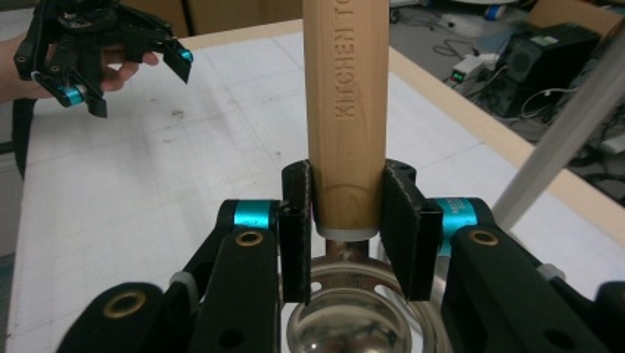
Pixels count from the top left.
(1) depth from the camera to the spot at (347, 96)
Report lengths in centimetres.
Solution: About 9.1 centimeters from the camera.
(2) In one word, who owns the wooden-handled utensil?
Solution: Unknown
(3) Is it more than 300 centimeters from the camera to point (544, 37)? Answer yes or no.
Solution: no
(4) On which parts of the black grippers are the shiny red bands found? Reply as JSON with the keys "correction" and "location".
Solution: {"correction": "The shiny bands are blue, not red", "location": "on the gripper fingers"}
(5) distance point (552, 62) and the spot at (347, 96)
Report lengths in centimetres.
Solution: 167.0 centimeters
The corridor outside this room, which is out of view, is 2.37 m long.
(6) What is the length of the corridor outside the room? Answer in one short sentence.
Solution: The corridor is 2.37 m long.
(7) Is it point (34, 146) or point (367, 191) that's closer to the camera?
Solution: Point (367, 191) is the nearer one.
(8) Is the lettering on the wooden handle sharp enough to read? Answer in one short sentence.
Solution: Yes, the word "KITCHEN" can be read on the handle.
